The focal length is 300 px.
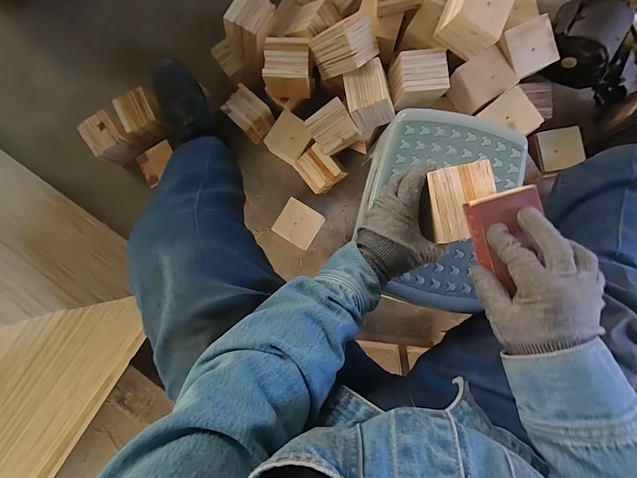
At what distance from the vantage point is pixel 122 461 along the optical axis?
0.211m

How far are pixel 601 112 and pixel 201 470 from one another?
1056mm

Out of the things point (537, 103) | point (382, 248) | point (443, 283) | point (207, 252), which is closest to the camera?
point (207, 252)

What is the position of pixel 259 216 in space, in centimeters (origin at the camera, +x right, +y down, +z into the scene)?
(-16.3, -6.1, 82.6)

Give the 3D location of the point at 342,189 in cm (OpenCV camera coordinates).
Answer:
(6.4, -13.4, 80.6)

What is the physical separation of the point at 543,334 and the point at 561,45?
2.148 feet

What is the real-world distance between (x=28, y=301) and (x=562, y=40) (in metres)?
1.049

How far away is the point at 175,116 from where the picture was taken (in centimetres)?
71.9

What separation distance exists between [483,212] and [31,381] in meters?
0.683

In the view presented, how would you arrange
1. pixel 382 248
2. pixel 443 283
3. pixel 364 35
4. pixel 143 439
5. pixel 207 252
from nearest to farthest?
pixel 143 439
pixel 207 252
pixel 382 248
pixel 443 283
pixel 364 35

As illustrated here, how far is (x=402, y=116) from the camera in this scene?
490 millimetres

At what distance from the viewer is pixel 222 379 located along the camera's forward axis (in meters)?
0.259

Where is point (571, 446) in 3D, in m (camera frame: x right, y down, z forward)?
(0.224, 0.184, 0.265)

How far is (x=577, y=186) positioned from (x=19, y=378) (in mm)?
1030

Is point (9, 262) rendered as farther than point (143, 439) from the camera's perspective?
Yes

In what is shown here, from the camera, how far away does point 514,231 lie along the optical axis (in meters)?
0.336

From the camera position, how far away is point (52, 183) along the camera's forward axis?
2.833 feet

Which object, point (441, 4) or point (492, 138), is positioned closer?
point (492, 138)

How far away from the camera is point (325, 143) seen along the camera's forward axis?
63.0 cm

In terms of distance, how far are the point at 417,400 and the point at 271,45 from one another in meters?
0.684

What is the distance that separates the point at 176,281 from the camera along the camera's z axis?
32.1cm

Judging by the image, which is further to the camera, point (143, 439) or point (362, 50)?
point (362, 50)

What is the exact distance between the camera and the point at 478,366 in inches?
15.86
